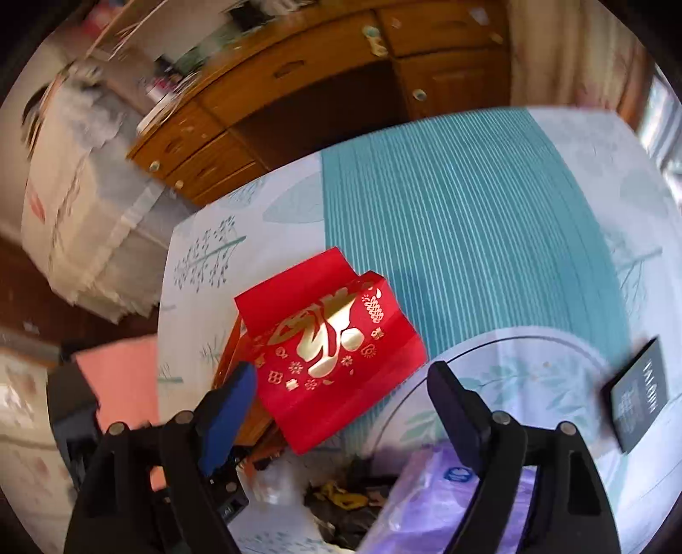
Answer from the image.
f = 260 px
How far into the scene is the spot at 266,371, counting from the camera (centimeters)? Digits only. 13.0
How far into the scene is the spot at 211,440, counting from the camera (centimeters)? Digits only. 6.7
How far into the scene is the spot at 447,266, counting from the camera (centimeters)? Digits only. 16.5
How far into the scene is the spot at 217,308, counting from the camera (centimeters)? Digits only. 23.6
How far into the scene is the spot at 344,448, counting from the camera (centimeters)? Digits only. 15.7
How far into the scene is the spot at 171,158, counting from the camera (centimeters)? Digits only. 61.6
